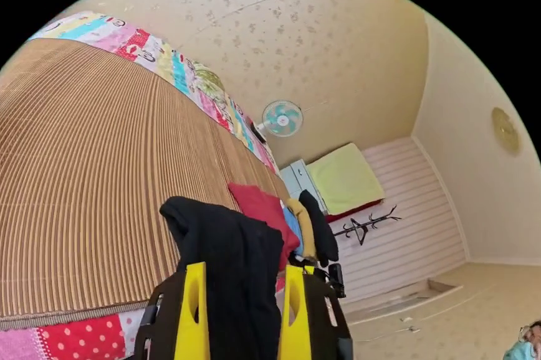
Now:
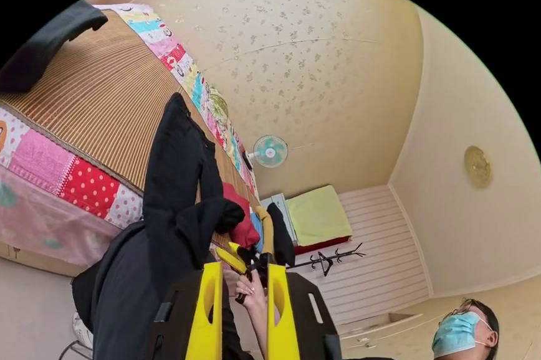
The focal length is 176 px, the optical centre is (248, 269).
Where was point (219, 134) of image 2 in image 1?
[220, 115]
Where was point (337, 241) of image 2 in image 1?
[369, 205]
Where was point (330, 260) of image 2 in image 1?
[365, 226]
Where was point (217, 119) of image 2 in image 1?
[213, 97]
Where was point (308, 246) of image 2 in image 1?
[340, 214]
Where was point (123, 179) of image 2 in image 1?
[119, 307]
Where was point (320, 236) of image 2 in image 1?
[351, 202]
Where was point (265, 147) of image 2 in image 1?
[275, 115]
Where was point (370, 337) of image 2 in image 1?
[413, 315]
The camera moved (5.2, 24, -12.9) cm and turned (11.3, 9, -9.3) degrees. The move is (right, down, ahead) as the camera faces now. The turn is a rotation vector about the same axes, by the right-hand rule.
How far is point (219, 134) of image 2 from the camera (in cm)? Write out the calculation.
Match in image 1: (220, 115)
Lens distortion: too large to triangulate
Depth: about 106.4 cm
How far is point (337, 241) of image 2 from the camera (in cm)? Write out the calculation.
Match in image 1: (369, 205)
Lens distortion: too large to triangulate
Depth: about 258.6 cm
